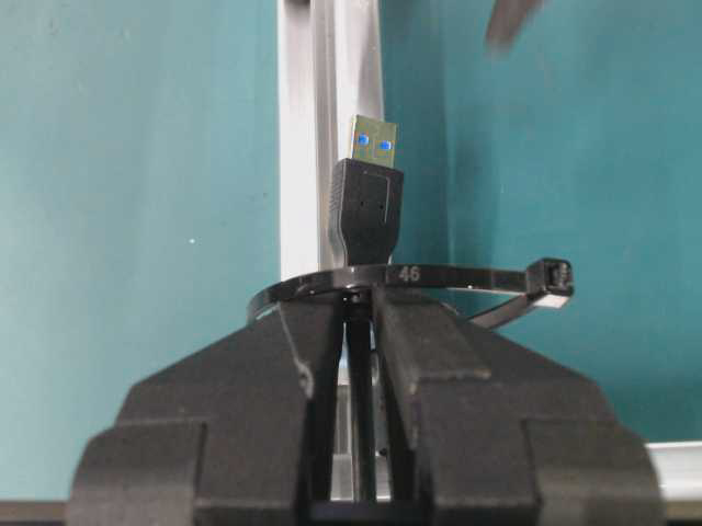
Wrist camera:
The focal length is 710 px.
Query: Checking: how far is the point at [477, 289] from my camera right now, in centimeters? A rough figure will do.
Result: 14
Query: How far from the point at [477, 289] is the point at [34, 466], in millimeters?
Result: 134
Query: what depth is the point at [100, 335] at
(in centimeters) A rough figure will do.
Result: 21
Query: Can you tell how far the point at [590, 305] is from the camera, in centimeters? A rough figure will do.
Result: 21
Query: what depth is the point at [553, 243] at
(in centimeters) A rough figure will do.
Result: 22
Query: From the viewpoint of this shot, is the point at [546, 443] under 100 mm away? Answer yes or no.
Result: Yes
